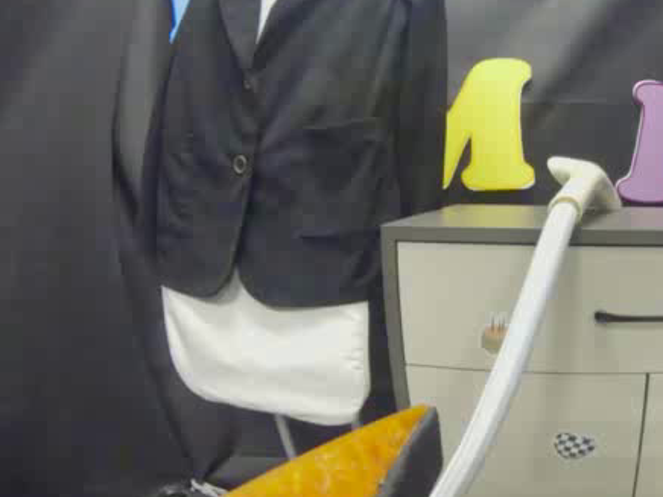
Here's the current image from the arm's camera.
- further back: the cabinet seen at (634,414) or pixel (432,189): pixel (432,189)
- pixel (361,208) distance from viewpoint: 58.6 centimetres
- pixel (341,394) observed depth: 62.1 centimetres
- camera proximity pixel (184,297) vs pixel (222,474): pixel (184,297)
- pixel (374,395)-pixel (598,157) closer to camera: pixel (374,395)
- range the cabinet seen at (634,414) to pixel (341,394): 35.7 centimetres
